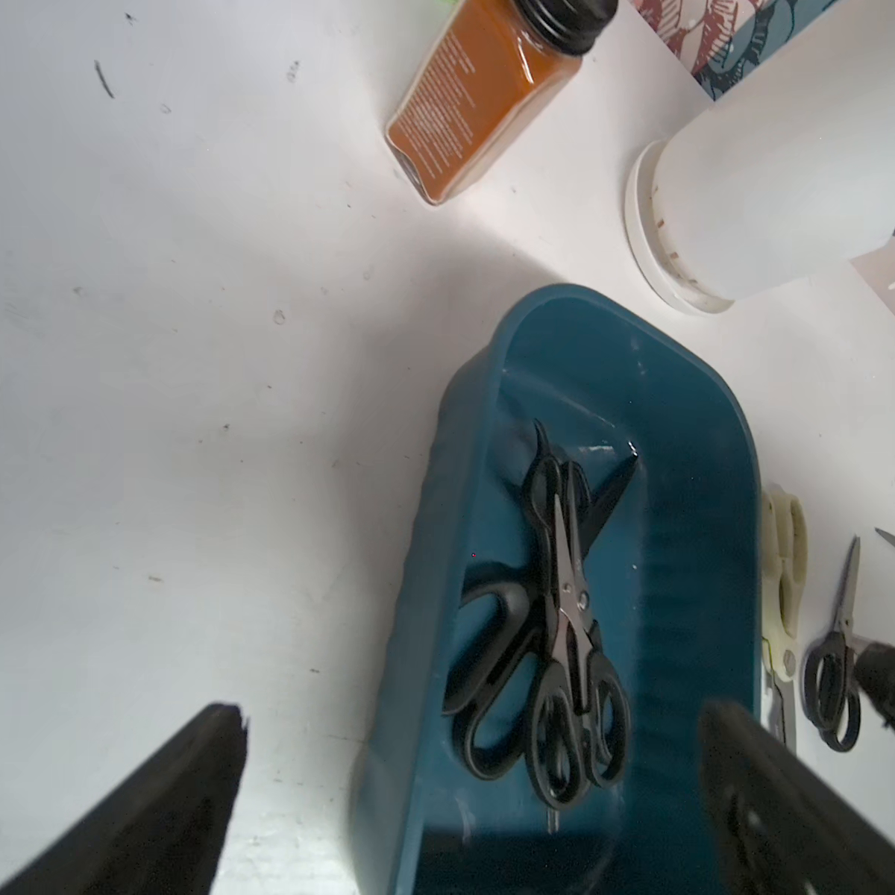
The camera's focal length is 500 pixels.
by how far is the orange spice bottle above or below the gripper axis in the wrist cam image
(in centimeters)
Approximately 12.3 cm up.
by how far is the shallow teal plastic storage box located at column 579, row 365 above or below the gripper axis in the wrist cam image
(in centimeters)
Approximately 0.6 cm up.
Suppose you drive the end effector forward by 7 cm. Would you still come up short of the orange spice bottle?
Yes.
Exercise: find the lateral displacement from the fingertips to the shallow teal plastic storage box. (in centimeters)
Approximately 5.2 cm to the right.
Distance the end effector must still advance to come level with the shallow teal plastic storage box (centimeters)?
17.5 cm from the fingertips.
